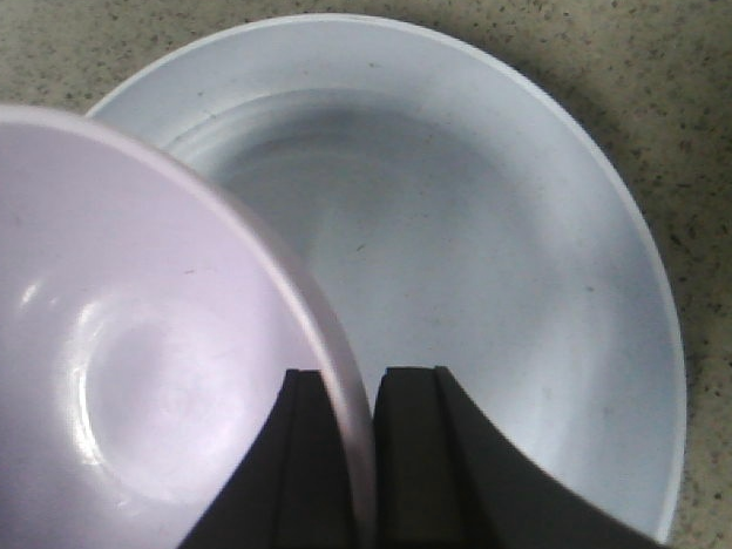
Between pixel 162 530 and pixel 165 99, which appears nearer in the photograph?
pixel 162 530

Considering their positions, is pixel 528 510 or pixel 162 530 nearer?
pixel 528 510

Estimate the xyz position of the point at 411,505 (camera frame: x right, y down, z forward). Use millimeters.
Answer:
(6, 31, 80)

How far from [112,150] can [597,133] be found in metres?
0.148

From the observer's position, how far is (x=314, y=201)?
19.9 centimetres

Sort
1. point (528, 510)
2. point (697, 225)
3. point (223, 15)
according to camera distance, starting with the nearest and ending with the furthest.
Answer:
point (528, 510)
point (697, 225)
point (223, 15)

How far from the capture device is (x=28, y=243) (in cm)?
13.7

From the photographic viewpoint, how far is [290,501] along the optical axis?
7.6cm

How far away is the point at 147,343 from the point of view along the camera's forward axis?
6.13 inches

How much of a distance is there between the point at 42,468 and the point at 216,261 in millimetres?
77

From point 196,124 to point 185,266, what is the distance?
8.5 cm

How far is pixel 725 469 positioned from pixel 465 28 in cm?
16.3

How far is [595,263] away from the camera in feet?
0.540

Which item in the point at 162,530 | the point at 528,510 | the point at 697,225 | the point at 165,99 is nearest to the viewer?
the point at 528,510

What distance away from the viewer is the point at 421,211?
19.0cm

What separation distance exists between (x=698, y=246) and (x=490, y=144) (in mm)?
69

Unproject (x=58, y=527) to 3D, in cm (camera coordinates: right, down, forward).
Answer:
(-7.9, 6.5, 15.3)

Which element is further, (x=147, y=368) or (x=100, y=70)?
(x=100, y=70)

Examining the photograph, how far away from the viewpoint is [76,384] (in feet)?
0.521

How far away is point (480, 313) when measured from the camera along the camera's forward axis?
180 millimetres

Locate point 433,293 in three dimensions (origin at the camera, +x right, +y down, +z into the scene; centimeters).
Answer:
(2.2, 0.6, 18.5)

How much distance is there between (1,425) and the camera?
15.3cm

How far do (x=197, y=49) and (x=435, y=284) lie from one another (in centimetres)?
11.3
